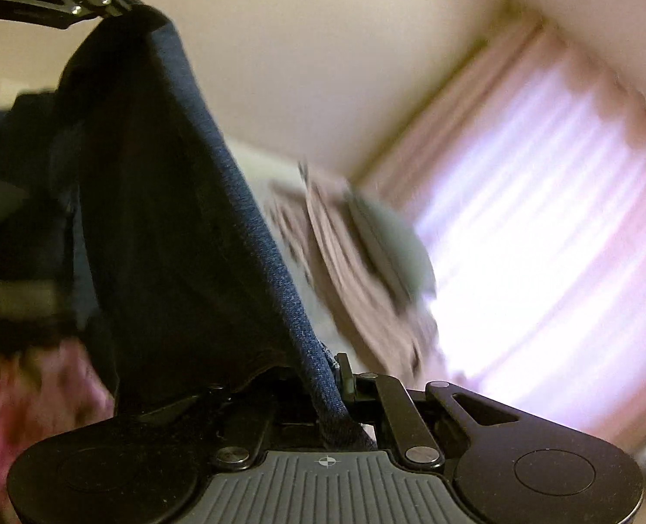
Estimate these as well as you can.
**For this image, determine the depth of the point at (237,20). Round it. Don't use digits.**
Seventy-seven centimetres.

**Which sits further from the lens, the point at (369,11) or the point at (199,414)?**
The point at (369,11).

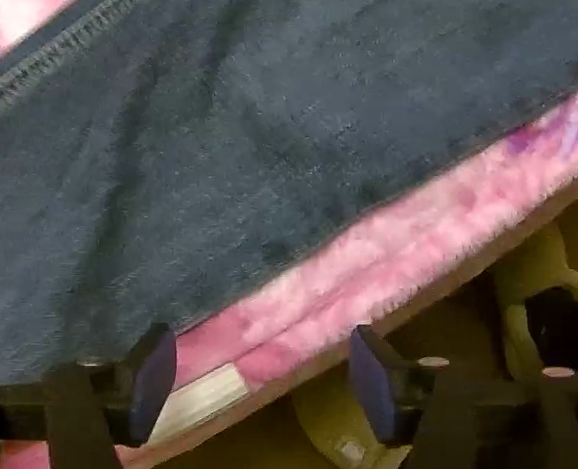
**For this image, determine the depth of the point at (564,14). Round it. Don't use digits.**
Twenty-eight centimetres.

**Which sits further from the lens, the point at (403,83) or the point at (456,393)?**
The point at (403,83).

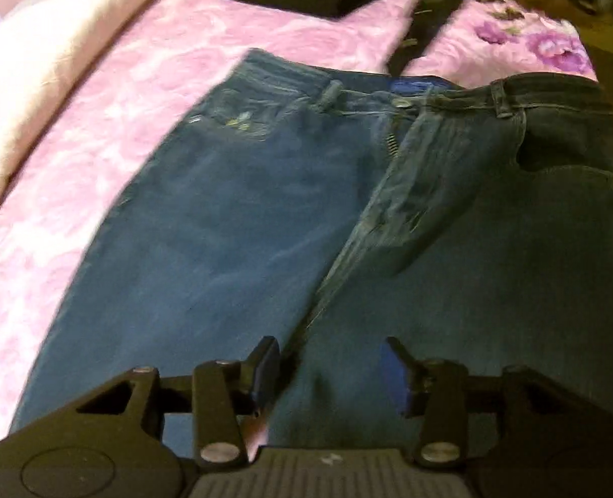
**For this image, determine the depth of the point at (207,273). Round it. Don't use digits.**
Twenty-six centimetres.

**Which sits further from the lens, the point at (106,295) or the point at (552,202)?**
The point at (106,295).

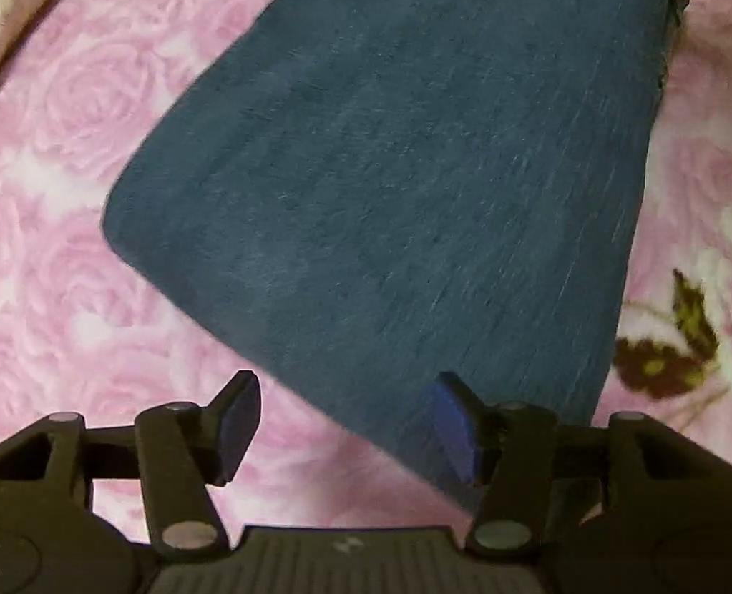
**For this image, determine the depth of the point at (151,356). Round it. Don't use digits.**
Twenty-eight centimetres.

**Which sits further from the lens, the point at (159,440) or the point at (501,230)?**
The point at (501,230).

